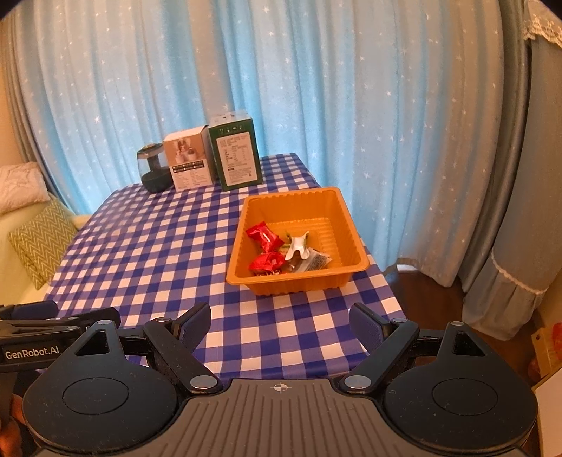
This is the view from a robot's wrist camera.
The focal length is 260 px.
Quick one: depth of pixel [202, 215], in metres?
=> About 0.690m
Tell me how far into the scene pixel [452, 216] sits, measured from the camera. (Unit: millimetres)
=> About 1094mm
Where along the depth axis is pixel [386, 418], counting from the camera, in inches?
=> About 1.7in
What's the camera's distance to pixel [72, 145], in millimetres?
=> About 1099mm
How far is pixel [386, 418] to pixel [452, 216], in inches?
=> About 53.2in
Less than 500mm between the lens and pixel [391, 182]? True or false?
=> False
